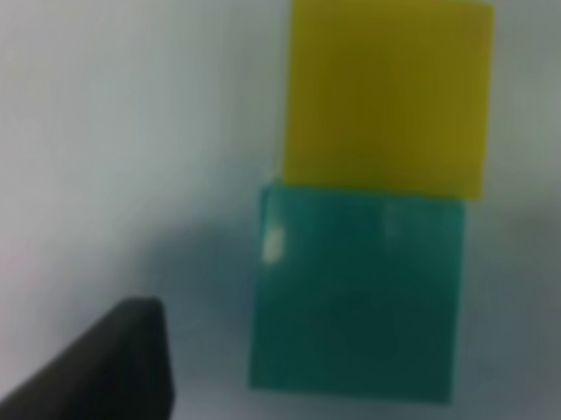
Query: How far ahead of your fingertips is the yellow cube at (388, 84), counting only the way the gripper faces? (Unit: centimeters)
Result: about 3.4 centimeters
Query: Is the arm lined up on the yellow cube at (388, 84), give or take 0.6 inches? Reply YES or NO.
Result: NO
